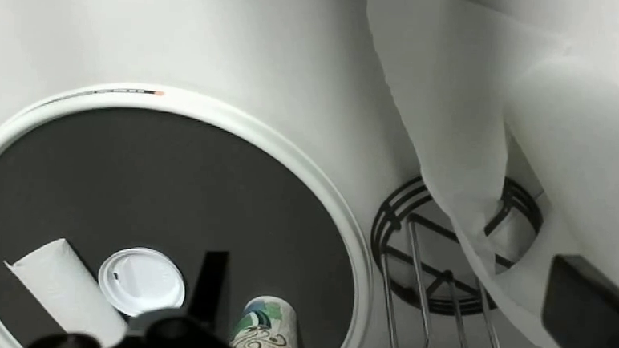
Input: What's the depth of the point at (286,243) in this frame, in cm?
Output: 58.8 cm
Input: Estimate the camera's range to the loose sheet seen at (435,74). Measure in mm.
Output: 490 mm
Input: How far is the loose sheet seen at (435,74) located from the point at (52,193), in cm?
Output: 38.4 cm
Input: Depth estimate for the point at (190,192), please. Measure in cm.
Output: 56.6 cm
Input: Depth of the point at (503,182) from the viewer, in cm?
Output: 54.5 cm
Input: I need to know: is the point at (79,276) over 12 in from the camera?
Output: yes
